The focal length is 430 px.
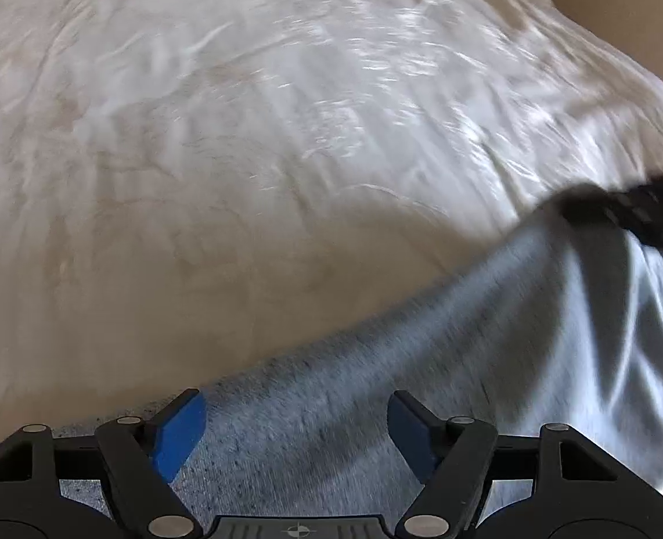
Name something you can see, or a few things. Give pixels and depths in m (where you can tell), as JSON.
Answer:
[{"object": "grey pants", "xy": [505, 354]}, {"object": "bed", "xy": [186, 144], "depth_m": 0.237}]

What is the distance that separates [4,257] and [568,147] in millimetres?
486

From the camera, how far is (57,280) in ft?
0.574

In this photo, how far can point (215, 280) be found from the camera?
0.665 feet

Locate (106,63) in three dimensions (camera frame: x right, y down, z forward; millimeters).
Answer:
(-155, -149, 252)

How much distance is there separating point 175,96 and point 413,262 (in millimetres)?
184

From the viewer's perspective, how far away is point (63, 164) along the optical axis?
20.4 centimetres

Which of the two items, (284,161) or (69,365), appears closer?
(69,365)

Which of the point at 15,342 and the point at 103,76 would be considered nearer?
the point at 15,342

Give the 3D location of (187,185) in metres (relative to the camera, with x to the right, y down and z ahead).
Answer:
(-0.077, -0.046, 0.224)

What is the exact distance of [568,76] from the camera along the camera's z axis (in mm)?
487

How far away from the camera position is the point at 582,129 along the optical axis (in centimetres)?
42.5

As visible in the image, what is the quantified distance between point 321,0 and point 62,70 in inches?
10.63

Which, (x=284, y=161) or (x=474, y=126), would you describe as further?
(x=474, y=126)

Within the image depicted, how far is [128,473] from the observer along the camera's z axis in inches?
2.76

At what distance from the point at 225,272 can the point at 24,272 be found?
0.102 m

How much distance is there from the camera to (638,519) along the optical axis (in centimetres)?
5.2

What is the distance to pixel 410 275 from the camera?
9.63 inches
